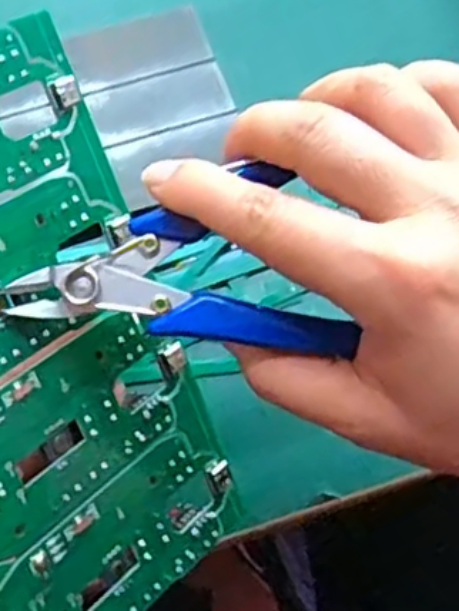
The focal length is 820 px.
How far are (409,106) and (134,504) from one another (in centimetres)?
15.2

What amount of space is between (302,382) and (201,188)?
0.06m

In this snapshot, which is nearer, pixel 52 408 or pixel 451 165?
pixel 451 165

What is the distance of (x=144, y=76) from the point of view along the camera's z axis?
38.4 cm

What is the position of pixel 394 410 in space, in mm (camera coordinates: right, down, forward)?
(43, 28, 227)

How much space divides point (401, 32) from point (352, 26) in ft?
0.08

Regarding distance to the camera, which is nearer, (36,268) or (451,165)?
(451,165)

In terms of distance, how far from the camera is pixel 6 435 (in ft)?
0.78

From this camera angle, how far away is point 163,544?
28.2 cm

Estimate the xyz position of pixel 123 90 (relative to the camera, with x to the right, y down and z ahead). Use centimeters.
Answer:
(-5.0, -10.2, 38.1)

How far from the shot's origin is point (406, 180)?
212 millimetres

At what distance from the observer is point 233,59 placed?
39.5cm

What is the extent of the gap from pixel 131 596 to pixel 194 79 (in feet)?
0.76

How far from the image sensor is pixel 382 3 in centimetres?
42.5

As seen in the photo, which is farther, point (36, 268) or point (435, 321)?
point (36, 268)

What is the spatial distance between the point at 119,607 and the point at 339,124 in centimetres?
16.7

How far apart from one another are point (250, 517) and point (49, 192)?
161 millimetres

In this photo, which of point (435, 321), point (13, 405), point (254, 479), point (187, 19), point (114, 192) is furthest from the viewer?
point (187, 19)

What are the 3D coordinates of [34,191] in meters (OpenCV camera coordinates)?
(-0.060, -0.035, 0.246)

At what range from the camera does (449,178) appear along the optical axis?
0.713ft

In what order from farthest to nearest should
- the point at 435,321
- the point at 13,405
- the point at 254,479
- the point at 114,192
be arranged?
the point at 254,479 > the point at 114,192 > the point at 13,405 > the point at 435,321

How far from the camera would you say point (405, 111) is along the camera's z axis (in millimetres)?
222

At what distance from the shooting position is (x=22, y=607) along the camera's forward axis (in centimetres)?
24.2
